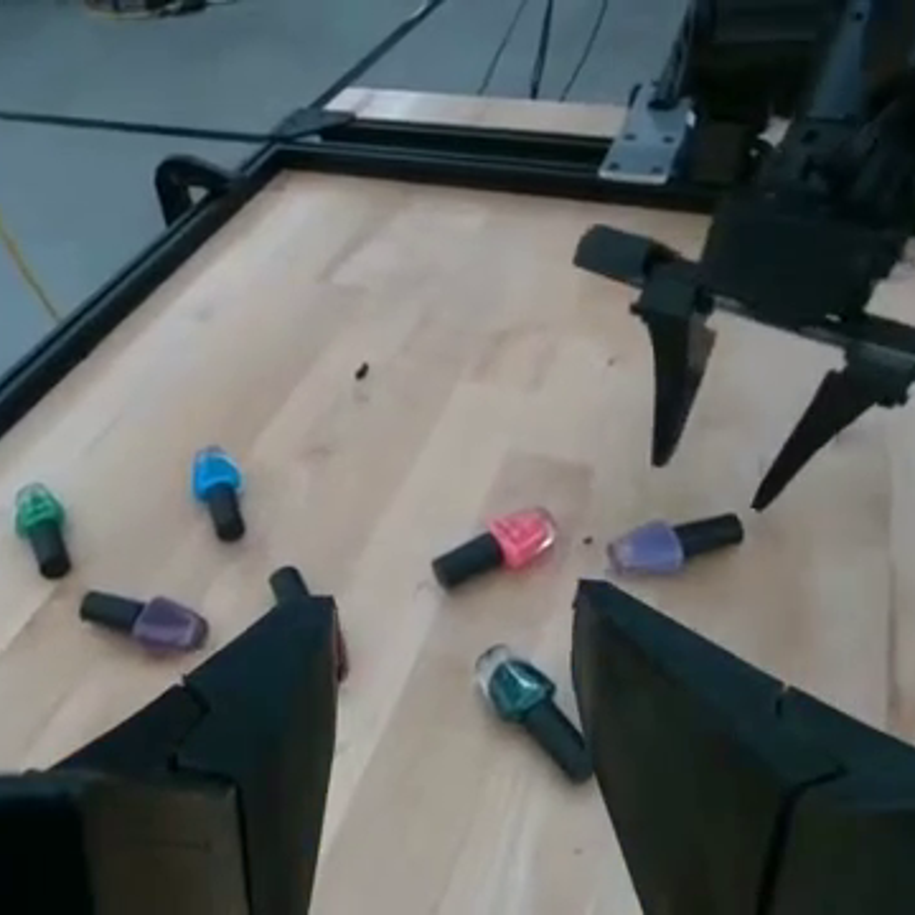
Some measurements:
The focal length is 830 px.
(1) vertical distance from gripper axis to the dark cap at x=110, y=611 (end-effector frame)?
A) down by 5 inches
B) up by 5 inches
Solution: A
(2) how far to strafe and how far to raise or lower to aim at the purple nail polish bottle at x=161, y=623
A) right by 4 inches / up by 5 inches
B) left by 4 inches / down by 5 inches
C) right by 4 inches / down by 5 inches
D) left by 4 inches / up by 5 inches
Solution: B
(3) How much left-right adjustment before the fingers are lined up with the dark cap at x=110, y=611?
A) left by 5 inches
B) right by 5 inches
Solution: A
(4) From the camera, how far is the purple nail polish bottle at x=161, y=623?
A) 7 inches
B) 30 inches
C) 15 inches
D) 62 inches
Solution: C
